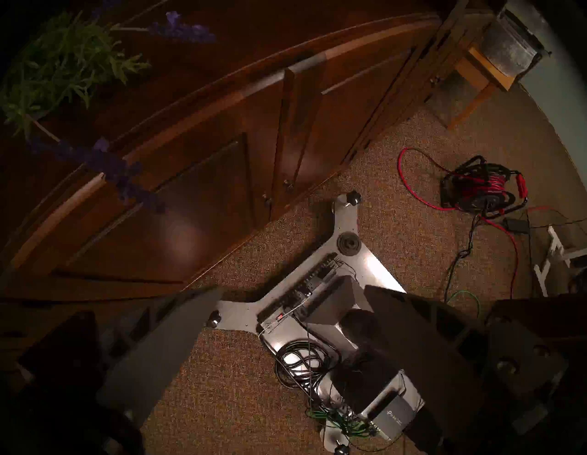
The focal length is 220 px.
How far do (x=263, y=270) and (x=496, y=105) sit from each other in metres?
2.157

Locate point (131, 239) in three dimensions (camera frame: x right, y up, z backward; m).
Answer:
(-0.219, -0.014, -0.280)

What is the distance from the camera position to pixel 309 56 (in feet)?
0.781

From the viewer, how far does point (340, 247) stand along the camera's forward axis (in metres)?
0.878

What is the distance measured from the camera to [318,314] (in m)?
0.757

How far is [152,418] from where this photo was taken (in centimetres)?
71.5

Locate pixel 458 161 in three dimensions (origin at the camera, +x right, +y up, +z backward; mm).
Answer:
(981, 398, -1202)

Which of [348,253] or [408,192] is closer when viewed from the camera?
[348,253]

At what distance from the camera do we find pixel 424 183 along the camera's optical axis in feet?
3.694

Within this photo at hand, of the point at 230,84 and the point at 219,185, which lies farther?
the point at 219,185

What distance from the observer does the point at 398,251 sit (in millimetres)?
1012

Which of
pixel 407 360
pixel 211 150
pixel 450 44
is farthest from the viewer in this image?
pixel 450 44

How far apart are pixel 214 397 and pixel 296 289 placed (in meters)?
0.537

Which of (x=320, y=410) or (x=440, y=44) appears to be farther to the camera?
(x=320, y=410)

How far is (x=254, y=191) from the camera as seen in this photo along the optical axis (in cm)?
46.0

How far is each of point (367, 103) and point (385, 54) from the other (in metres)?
0.154

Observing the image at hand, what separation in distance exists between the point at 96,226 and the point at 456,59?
1168 mm

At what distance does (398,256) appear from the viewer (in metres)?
1.006

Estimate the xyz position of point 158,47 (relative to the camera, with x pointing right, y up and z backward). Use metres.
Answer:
(-0.150, 0.202, -0.203)

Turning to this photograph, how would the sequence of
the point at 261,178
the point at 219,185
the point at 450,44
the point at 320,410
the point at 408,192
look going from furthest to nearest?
the point at 408,192 → the point at 320,410 → the point at 450,44 → the point at 261,178 → the point at 219,185

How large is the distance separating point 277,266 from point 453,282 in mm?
865

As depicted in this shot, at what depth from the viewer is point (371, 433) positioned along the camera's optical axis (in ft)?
2.008

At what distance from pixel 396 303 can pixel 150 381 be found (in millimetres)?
93
